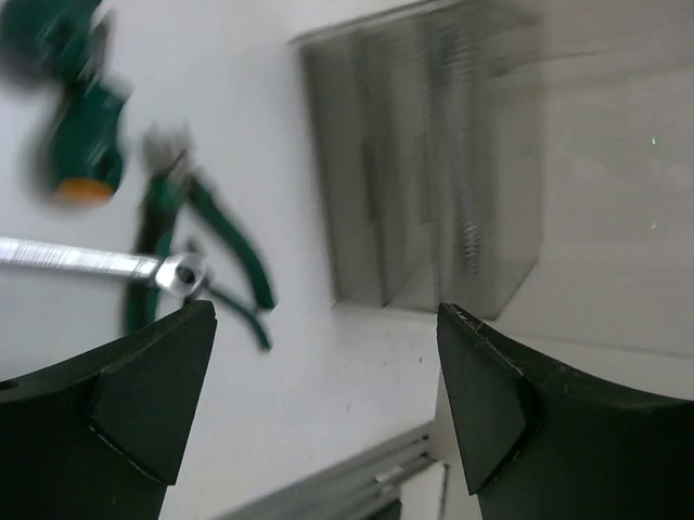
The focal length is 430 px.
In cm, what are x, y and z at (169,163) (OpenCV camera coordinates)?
(-10.8, -6.5, 27.1)

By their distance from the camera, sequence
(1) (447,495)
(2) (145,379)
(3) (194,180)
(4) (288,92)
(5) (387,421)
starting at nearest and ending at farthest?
(2) (145,379)
(3) (194,180)
(4) (288,92)
(5) (387,421)
(1) (447,495)

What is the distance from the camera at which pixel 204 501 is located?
1.007 feet

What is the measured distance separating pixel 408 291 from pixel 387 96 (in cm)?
16.5

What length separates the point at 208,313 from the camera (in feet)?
0.481

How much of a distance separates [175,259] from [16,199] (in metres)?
0.083

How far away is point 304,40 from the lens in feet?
1.193

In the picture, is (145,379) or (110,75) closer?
(145,379)

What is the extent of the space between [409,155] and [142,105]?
195 millimetres

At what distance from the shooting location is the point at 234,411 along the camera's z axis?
1.080 ft

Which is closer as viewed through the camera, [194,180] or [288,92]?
[194,180]

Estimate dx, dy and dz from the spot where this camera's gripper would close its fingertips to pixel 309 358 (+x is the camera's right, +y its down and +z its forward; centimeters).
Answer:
(-2.3, 7.4, 26.2)

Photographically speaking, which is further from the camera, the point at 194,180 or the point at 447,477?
the point at 447,477

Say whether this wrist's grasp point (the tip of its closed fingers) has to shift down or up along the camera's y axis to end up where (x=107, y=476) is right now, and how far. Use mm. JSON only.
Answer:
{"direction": "down", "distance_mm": 25}

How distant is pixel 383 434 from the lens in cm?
56.0

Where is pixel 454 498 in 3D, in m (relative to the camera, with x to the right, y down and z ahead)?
(0.213, 0.430, 0.773)

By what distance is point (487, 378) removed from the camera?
98mm

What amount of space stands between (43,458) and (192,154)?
0.818 ft

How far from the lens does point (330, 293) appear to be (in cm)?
43.5

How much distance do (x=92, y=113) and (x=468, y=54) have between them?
0.793 feet

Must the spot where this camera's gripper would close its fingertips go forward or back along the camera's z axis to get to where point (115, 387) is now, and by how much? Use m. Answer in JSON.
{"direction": "back", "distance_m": 0.064}

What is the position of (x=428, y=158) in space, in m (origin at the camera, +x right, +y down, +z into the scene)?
(0.071, -0.083, 0.334)

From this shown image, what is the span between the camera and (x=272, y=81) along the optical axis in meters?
0.349

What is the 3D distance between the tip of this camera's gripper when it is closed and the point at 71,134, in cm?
15.3

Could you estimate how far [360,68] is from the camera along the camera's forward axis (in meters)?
0.338

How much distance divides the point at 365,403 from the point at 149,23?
435 millimetres

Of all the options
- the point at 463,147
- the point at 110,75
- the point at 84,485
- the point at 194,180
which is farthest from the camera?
the point at 463,147
